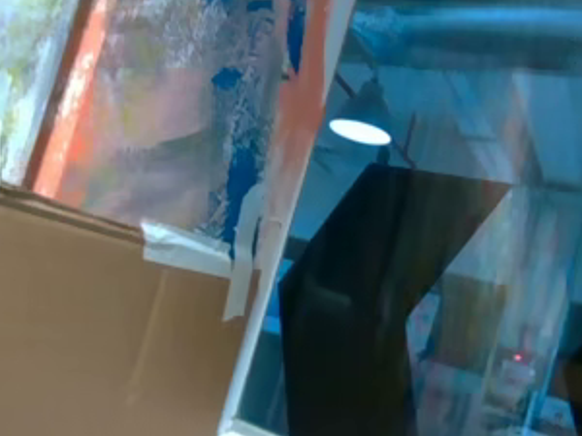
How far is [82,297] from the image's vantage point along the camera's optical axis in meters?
0.628

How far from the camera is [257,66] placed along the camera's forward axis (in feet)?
2.700

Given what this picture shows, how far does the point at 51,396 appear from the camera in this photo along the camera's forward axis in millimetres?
612

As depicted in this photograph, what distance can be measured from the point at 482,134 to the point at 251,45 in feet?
1.106

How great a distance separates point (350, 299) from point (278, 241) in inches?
5.42

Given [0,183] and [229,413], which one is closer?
[0,183]

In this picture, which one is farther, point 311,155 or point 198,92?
point 311,155

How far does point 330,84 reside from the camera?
3.278 ft

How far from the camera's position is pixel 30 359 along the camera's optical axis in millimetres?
581

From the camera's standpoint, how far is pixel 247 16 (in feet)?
2.586

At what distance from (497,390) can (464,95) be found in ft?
1.328

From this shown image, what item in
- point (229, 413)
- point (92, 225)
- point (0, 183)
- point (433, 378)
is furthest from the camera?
point (229, 413)

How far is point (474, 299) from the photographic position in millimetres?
842

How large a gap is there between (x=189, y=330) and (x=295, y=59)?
0.403 meters

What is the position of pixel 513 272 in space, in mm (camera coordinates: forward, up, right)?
(831, -71, 286)

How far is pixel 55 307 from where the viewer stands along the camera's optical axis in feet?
1.968

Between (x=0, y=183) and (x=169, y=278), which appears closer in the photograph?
(x=0, y=183)

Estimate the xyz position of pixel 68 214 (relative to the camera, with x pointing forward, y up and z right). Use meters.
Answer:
(0.597, 0.004, -0.215)

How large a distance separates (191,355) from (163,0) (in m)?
0.428

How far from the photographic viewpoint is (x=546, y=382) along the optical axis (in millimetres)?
783

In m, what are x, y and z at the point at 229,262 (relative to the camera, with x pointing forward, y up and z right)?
(0.846, -0.061, -0.084)

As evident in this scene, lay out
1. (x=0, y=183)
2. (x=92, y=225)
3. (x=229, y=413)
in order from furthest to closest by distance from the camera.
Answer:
(x=229, y=413), (x=92, y=225), (x=0, y=183)

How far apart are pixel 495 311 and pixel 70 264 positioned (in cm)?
53.4
